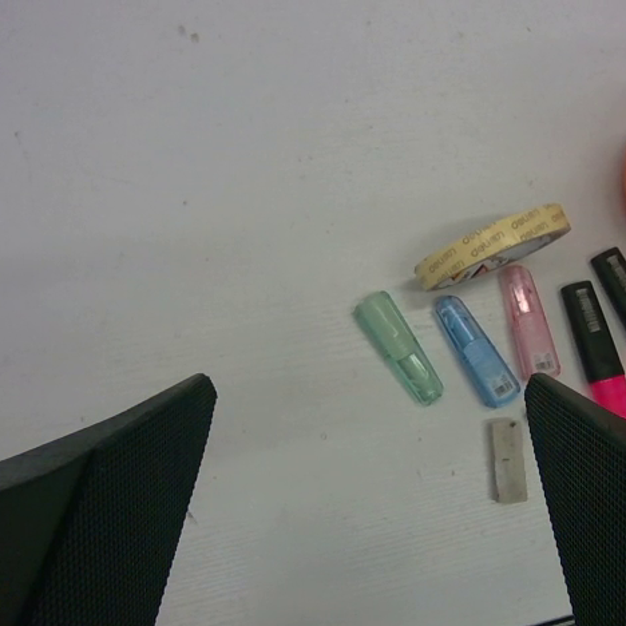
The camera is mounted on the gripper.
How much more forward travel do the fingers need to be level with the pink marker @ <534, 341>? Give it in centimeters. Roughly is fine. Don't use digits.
Sixteen centimetres.
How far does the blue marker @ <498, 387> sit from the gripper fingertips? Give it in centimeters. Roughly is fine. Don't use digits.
Twenty-three centimetres.
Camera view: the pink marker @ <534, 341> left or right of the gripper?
Right.
